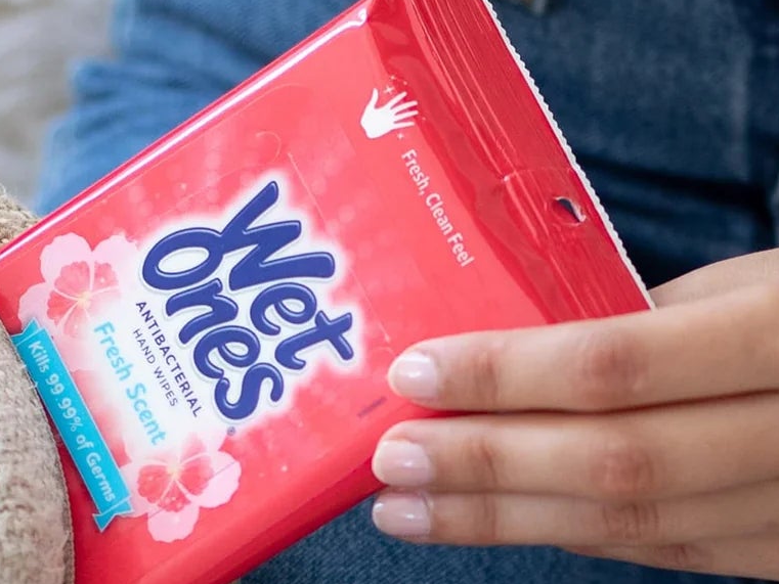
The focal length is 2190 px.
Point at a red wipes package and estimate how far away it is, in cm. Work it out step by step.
Pixel: (290, 289)
Edge pixels: (75, 527), (517, 57)
Span in pixels = √((517 - 75)² + (527 - 57)²) = 645 px
True span ≈ 13.3 cm
Distance = focal length × true span / span in pixels = 2190 × 13.3 / 645 = 45.2 cm
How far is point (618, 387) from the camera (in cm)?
42.1
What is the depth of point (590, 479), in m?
0.429
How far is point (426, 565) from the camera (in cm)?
56.4
